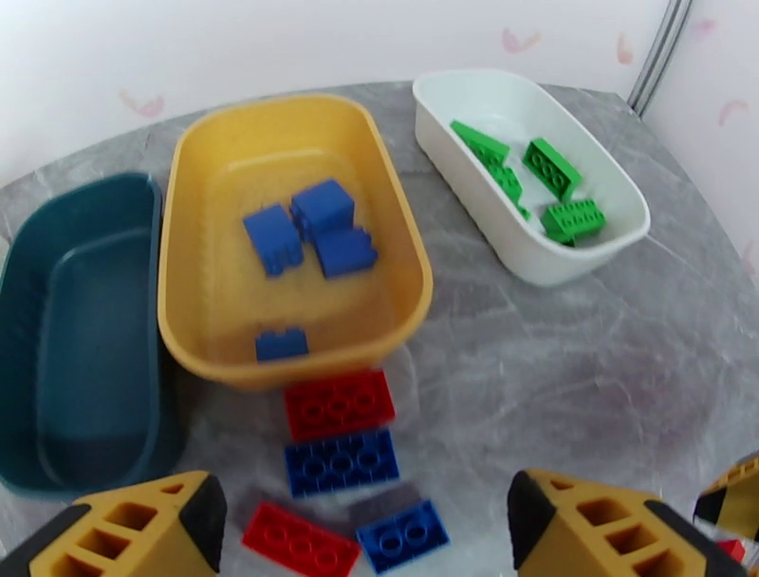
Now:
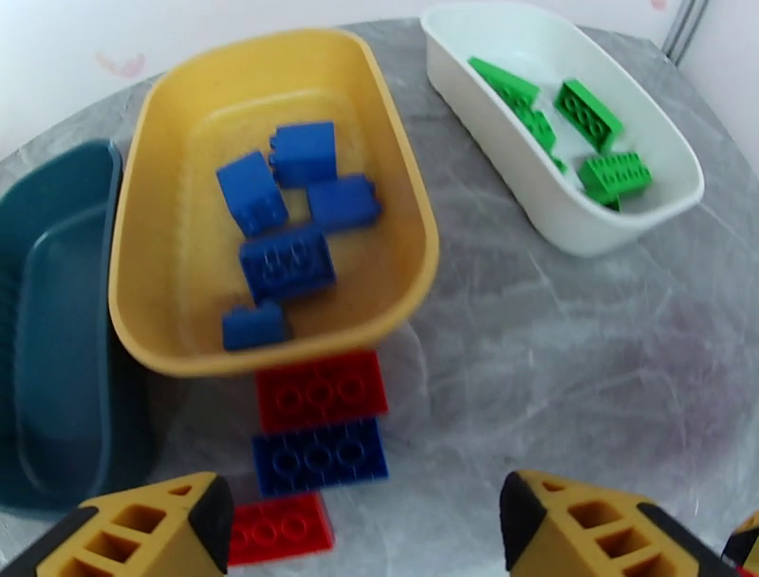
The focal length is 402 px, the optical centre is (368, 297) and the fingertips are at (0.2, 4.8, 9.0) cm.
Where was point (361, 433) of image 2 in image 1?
[377, 444]
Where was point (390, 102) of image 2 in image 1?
[390, 165]
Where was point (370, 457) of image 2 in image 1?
[385, 464]
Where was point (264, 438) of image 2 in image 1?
[295, 448]
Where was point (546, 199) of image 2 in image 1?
[512, 242]
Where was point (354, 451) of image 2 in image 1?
[372, 458]
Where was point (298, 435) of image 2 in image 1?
[324, 445]
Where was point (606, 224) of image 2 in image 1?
[563, 259]
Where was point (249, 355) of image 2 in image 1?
[276, 365]
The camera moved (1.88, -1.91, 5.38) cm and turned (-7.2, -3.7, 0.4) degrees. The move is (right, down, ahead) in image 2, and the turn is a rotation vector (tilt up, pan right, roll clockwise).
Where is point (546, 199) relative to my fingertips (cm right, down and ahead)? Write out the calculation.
Same point in image 1: (512, 242)
Lens distortion: too large to triangulate
Depth ~ 21.4 cm
Right of the camera ~ 10.5 cm
Down from the camera ~ -5.8 cm
Offset = (right, down, depth) - fingertips = (10.5, -5.8, 21.4) - (0.2, 4.8, 9.0) = (10.3, -10.6, 12.4) cm
If I closed now, would that point be between the fingertips? no
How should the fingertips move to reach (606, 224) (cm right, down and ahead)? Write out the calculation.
Same point in image 1: (563, 259)
Lens distortion: too large to triangulate
Depth ~ 18.5 cm
Right of the camera ~ 13.0 cm
Down from the camera ~ -4.0 cm
Offset = (right, down, depth) - fingertips = (13.0, -4.0, 18.5) - (0.2, 4.8, 9.0) = (12.8, -8.8, 9.5) cm
If I closed now, would that point be between the fingertips? no
